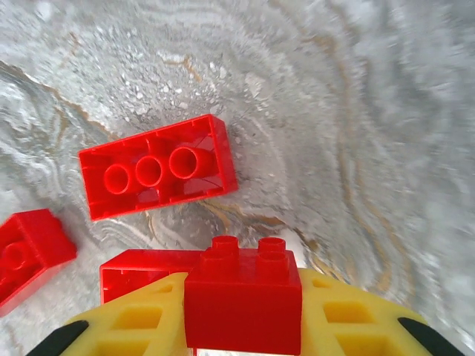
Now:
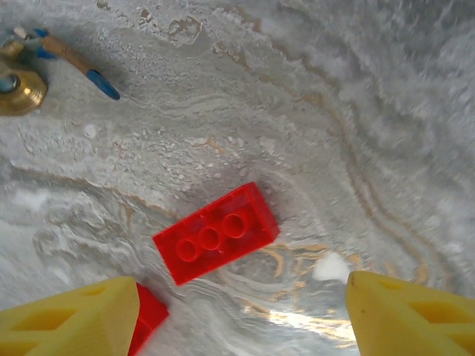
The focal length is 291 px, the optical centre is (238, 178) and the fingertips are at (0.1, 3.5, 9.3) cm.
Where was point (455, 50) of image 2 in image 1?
out of view
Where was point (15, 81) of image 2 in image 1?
out of view
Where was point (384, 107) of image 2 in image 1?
[402, 75]
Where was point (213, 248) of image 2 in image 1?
[150, 185]
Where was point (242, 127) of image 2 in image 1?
[230, 55]
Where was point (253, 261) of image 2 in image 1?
[196, 219]
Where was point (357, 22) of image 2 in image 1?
out of view
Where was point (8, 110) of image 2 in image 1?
out of view
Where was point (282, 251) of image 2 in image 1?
[233, 216]
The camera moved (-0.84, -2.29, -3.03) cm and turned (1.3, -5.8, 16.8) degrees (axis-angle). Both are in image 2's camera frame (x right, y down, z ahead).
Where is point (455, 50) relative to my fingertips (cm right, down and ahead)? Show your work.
Match in image 1: out of view, so can't triangulate
Depth ≈ 12.8 cm
Right of the camera ≈ 9.7 cm
Down from the camera ≈ -5.7 cm
From the fingertips = (right, down, depth) - fingertips = (9.7, -5.7, 12.8) - (0.1, 3.5, 9.3) = (9.6, -9.2, 3.5) cm
Is that point where the fingertips would close? no
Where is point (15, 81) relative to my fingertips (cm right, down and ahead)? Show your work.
Match in image 1: out of view, so can't triangulate
Depth ≈ 19.0 cm
Right of the camera ≈ -14.8 cm
Down from the camera ≈ -6.4 cm
From the fingertips = (right, down, depth) - fingertips = (-14.8, -6.4, 19.0) - (0.1, 3.5, 9.3) = (-14.9, -9.9, 9.7) cm
Is that point where the fingertips would close? no
